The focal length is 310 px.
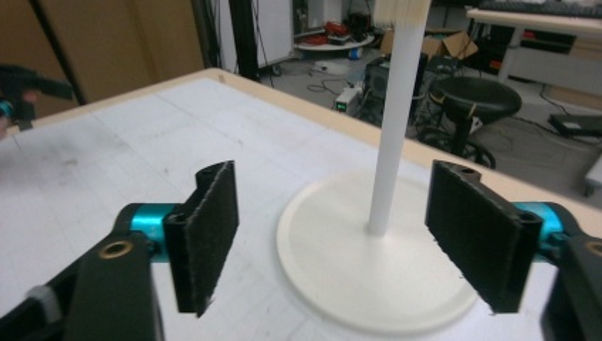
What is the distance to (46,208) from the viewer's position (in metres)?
0.382

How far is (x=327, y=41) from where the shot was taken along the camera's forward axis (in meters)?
2.934

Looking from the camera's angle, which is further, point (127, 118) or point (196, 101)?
point (196, 101)

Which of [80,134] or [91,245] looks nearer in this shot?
[91,245]

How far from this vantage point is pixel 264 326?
0.253 m

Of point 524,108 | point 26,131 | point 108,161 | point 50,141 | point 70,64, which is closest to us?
point 108,161

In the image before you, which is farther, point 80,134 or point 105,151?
point 80,134

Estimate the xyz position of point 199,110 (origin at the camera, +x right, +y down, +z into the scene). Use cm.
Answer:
(-19.7, -11.7, 60.2)

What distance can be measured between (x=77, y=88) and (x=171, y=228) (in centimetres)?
191.2

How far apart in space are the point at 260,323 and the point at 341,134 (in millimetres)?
328

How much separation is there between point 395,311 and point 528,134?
2.024 m

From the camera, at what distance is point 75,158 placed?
473 millimetres

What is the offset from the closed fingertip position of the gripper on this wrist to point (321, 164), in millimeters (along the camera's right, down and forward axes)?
(21, -15, 325)

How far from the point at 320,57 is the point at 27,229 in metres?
2.970

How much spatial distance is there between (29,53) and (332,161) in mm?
1676

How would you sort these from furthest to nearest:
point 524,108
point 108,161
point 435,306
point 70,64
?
point 524,108 > point 70,64 > point 108,161 > point 435,306

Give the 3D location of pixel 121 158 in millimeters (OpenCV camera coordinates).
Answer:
(-273, -18, 469)

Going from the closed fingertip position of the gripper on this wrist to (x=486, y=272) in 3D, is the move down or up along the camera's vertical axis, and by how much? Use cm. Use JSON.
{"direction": "down", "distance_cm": 1.9}

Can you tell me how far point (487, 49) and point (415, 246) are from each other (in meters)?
2.887

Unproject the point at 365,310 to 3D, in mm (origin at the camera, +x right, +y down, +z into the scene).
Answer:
(52, 113, 247)

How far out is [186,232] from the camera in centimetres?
6.7

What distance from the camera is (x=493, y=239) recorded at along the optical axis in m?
0.074

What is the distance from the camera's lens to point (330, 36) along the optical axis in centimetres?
293.8

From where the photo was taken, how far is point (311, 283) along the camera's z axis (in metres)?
0.270

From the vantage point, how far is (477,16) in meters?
1.341

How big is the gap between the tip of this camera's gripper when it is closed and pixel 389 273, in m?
0.197

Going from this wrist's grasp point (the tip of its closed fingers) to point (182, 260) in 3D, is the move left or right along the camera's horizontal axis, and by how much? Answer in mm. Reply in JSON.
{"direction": "left", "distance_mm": 35}
